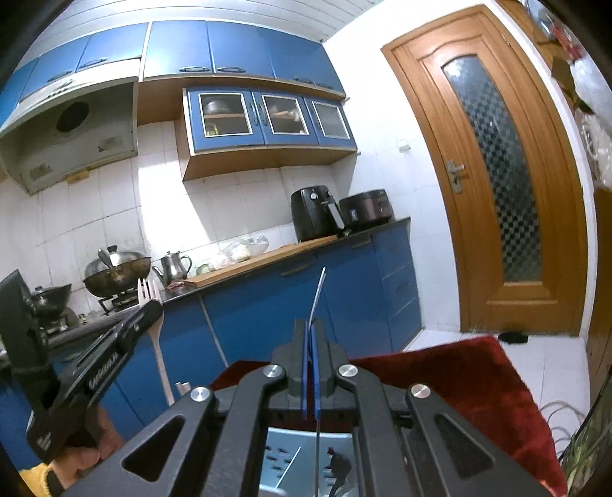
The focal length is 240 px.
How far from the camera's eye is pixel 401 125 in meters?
1.16

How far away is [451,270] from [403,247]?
342 millimetres

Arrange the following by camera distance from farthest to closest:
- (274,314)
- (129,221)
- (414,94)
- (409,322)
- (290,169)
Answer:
(290,169)
(409,322)
(414,94)
(129,221)
(274,314)

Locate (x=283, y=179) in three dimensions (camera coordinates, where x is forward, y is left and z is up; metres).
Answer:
(1.442, 0.153, 0.557)

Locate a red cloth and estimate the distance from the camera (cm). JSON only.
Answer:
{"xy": [478, 378], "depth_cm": 23.7}

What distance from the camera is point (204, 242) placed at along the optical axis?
1143 mm

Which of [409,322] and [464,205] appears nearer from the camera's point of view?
[464,205]

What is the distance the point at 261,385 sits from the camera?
0.07 metres

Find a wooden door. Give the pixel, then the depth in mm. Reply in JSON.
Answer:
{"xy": [493, 172], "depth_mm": 850}

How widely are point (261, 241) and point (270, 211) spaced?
0.35 m

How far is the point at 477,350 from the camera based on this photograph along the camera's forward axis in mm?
295

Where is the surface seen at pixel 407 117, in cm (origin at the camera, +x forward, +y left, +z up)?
(110.0, -60.2, 88.1)

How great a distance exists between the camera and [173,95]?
0.80m

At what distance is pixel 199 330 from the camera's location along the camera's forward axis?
651 mm

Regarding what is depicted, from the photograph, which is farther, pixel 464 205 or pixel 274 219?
pixel 274 219

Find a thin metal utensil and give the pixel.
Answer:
(318,298)

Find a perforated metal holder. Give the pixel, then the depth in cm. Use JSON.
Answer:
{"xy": [290, 454], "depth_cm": 16.9}

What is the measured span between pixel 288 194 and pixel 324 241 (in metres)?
0.64

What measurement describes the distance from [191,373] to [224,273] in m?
0.34

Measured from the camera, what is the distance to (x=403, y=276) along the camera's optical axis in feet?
4.33

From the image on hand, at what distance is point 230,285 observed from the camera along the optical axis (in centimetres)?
72.1
